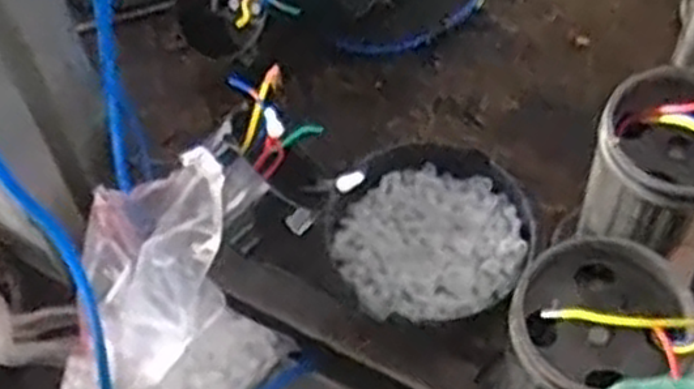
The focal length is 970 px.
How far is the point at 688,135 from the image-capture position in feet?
1.76

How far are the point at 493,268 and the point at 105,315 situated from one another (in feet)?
0.84

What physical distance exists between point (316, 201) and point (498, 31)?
0.25 meters

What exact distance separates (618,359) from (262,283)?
28.2 cm

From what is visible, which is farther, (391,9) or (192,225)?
(391,9)

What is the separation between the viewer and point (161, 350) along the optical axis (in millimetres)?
582

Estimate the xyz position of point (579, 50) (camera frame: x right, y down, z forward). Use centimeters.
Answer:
(19.4, -12.1, 80.8)

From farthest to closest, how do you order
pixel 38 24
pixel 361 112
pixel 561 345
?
1. pixel 361 112
2. pixel 38 24
3. pixel 561 345

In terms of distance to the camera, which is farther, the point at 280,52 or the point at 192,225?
the point at 280,52

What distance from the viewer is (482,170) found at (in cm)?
69.8

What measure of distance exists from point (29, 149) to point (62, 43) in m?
0.07

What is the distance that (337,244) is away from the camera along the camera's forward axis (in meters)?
0.69

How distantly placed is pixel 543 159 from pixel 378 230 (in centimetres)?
15.4

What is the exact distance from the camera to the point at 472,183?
695 millimetres

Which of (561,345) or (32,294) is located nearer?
(561,345)

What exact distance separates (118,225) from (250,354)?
121 millimetres

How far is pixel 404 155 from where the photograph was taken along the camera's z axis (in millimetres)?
707

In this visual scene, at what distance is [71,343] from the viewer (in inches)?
26.09

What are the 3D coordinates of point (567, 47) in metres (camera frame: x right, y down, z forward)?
(0.185, -0.123, 0.811)

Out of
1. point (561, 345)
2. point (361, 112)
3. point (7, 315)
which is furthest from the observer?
point (361, 112)

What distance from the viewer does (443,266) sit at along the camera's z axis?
674 millimetres

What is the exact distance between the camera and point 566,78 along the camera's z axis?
2.590 ft

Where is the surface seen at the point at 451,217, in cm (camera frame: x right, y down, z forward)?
(7.5, 1.6, 69.3)
